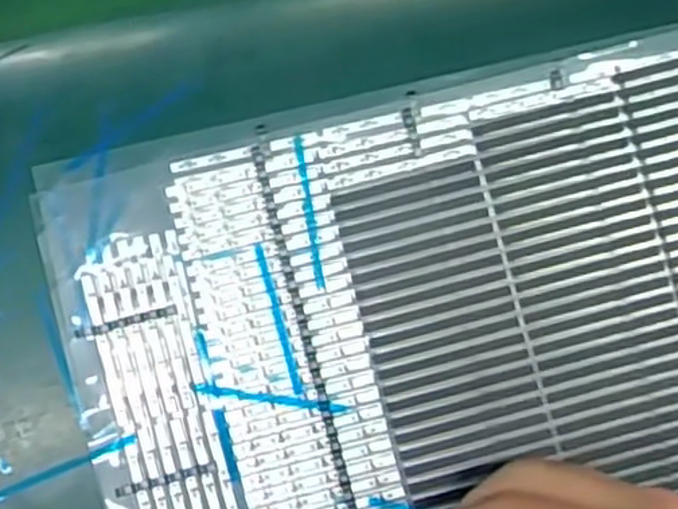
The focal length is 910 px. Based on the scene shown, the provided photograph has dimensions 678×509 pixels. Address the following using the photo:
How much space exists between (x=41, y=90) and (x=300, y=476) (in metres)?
0.184

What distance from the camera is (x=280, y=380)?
0.355m

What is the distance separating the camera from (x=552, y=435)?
1.204 ft

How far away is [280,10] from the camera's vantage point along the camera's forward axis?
1.229 ft

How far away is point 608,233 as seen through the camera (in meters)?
0.380

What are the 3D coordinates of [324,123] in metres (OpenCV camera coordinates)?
(-0.006, -0.053, 0.373)

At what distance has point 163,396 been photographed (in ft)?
1.144

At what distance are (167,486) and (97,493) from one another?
27 mm

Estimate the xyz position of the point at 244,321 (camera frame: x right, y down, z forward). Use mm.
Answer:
(-38, 26, 357)

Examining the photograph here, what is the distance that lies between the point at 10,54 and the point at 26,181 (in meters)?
0.051

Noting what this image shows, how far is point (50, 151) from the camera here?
1.172 feet

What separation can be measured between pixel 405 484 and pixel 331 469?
0.097 feet

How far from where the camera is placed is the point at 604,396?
373mm

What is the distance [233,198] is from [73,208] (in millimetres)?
64

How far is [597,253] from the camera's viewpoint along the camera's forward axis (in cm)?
37.8

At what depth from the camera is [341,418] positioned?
14.05 inches

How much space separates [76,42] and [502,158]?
0.583 feet

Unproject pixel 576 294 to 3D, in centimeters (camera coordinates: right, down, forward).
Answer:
(9.4, 1.6, 37.7)
